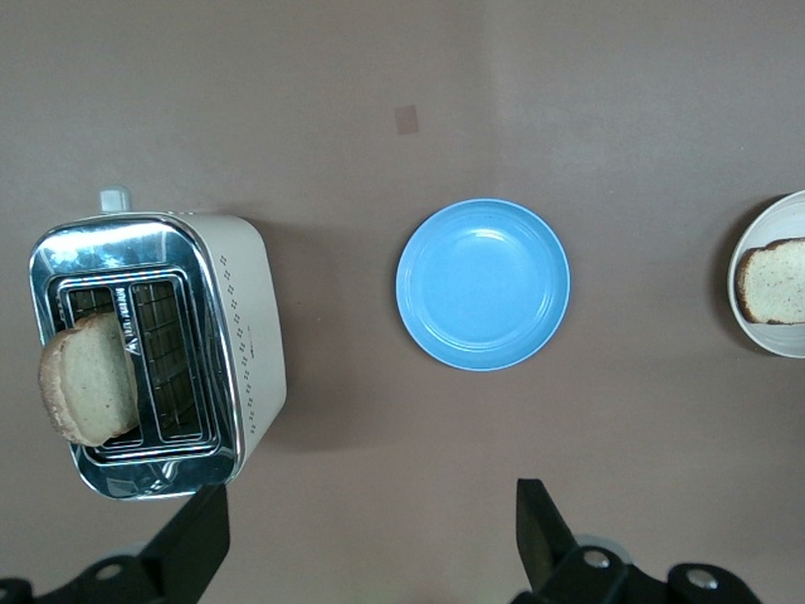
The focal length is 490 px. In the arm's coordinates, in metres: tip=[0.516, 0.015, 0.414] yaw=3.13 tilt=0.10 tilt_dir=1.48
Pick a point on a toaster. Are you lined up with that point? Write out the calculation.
Toaster: at (183, 279)
Going straight down, the gripper lands at: (399, 296)
Gap right in the image: about -0.173 m
Gap up in the image: about 0.043 m
Image right, in the arm's axes = (cos(yaw), sin(yaw)) = (cos(3.13), sin(3.13)) = (-1.000, 0.012)
Image up, in the arm's axes = (-sin(yaw), cos(yaw)) = (-0.012, -1.000)
Move = gap right * image right + gap up * image up = -0.173 * (-1.000, 0.012) + 0.043 * (-0.012, -1.000) = (0.172, -0.045) m
New position = tip + move = (0.516, 0.015) + (0.172, -0.045) = (0.688, -0.030) m
Distance to move = sqrt(0.172^2 + (-0.045)^2) = 0.178 m
Lined up (within 0.02 m)? 0.178 >= 0.02, so no
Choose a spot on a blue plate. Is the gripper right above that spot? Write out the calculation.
Blue plate: at (482, 271)
Going straight down, the gripper lands at: (399, 296)
Gap right in the image: about 0.096 m
Gap up in the image: about 0.025 m
Image right, in the arm's axes = (cos(yaw), sin(yaw)) = (cos(3.13), sin(3.13)) = (-1.000, 0.012)
Image up, in the arm's axes = (-sin(yaw), cos(yaw)) = (-0.012, -1.000)
Move = gap right * image right + gap up * image up = 0.096 * (-1.000, 0.012) + 0.025 * (-0.012, -1.000) = (-0.096, -0.024) m
New position = tip + move = (0.516, 0.015) + (-0.096, -0.024) = (0.420, -0.009) m
Distance to move = sqrt((-0.096)^2 + (-0.024)^2) = 0.099 m
Lined up (within 0.02 m)? 0.099 >= 0.02, so no
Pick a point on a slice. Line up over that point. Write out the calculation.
Slice: at (88, 384)
Going straight down, the gripper lands at: (399, 296)
Gap right in the image: about -0.246 m
Gap up in the image: about -0.035 m
Image right, in the arm's axes = (cos(yaw), sin(yaw)) = (cos(3.13), sin(3.13)) = (-1.000, 0.012)
Image up, in the arm's axes = (-sin(yaw), cos(yaw)) = (-0.012, -1.000)
Move = gap right * image right + gap up * image up = -0.246 * (-1.000, 0.012) + (-0.035) * (-0.012, -1.000) = (0.246, 0.032) m
New position = tip + move = (0.516, 0.015) + (0.246, 0.032) = (0.762, 0.047) m
Distance to move = sqrt(0.246^2 + 0.032^2) = 0.248 m
Lined up to begin with (within 0.02 m)? 0.248 >= 0.02, so no
